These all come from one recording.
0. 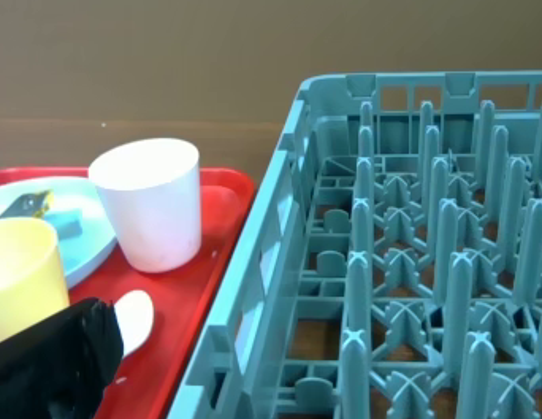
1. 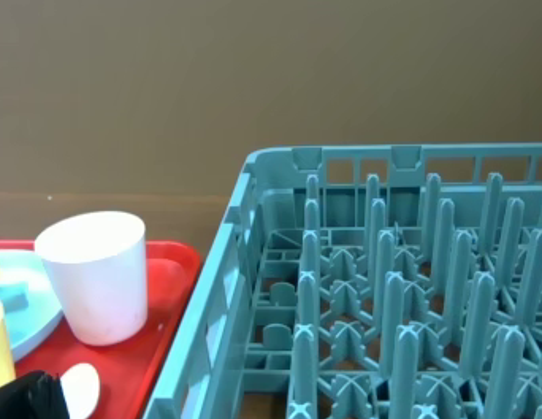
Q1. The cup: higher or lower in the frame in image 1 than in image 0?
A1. lower

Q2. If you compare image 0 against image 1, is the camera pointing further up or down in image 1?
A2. up

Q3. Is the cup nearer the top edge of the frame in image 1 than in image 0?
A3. no

